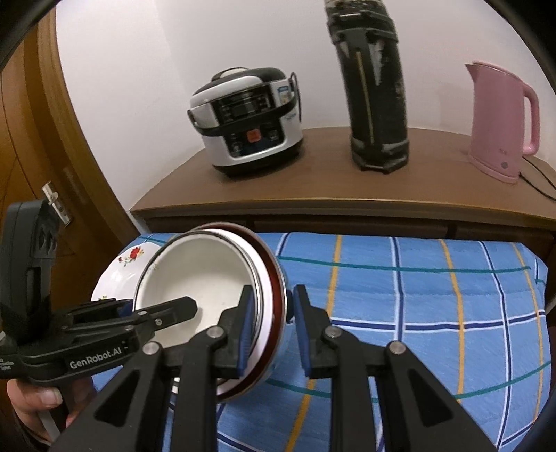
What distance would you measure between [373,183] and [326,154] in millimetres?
151

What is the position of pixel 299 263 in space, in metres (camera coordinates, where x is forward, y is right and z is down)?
(0.275, 0.036, 0.035)

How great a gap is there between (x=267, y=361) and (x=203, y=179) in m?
0.46

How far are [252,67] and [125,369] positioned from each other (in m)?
0.72

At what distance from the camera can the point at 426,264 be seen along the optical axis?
21.6 cm

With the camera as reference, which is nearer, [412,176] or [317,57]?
[412,176]

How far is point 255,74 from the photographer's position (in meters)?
0.28

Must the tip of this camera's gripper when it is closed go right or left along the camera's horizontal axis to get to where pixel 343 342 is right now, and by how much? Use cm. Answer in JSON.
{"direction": "right", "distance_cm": 2.6}

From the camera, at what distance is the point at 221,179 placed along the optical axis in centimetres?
44.4

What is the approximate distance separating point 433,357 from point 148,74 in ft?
2.96

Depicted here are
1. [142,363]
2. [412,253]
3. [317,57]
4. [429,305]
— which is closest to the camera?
[142,363]

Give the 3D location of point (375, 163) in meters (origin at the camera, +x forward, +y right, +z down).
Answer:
(0.308, 0.171, -0.122)

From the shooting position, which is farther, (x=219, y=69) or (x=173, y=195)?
(x=219, y=69)

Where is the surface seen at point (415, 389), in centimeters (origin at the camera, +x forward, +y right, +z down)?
(4.6, 5.0, 5.3)

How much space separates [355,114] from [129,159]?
56.4 cm

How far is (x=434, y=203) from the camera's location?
0.752 ft

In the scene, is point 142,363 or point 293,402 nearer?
point 142,363

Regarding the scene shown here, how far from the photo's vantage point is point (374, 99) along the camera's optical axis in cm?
22.9

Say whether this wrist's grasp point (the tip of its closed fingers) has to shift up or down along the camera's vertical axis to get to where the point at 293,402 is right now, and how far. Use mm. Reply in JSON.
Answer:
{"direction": "down", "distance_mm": 117}

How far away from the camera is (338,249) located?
0.909ft

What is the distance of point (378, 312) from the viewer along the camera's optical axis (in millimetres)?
197

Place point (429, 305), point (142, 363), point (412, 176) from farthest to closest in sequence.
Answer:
point (412, 176) > point (429, 305) > point (142, 363)

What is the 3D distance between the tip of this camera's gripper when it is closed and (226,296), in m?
0.05

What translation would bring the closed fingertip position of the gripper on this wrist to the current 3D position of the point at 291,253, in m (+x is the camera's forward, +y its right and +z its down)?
(0.162, 0.026, -0.013)

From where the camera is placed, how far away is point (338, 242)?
0.935 feet

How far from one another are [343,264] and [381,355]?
19.7 centimetres

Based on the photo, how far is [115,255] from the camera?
56.5 centimetres
